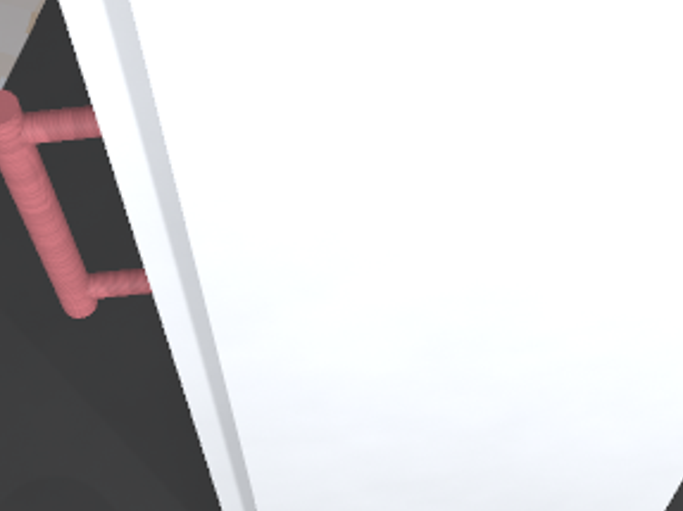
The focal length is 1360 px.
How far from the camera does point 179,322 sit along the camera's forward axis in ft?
1.24

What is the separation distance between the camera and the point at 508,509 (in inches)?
20.77

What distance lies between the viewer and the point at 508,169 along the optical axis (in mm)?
308

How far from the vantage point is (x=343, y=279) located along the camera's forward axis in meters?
0.35
